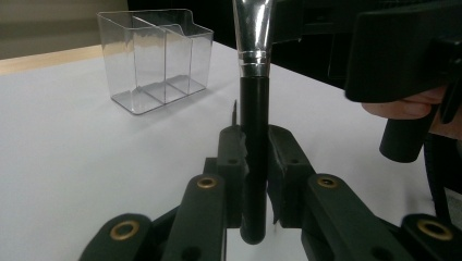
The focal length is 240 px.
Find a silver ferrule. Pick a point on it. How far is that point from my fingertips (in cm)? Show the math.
Where the fingertips would meet: pixel (252, 144), depth ≈ 11.2 cm
Silver ferrule: pixel (254, 12), depth ≈ 8.0 cm
Ahead = object depth − fingertip depth = 8.0 − 11.2 = -3.2 cm
Right of the fingertips ≈ -0.2 cm
Down from the fingertips ≈ -4.7 cm
Distance = √(ahead² + right² + down²) = √((-3.2)² + (-0.2)² + (-4.7)²) = 5.7 cm
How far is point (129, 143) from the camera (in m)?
0.24
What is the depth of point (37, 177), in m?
0.19
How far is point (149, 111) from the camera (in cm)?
28.8
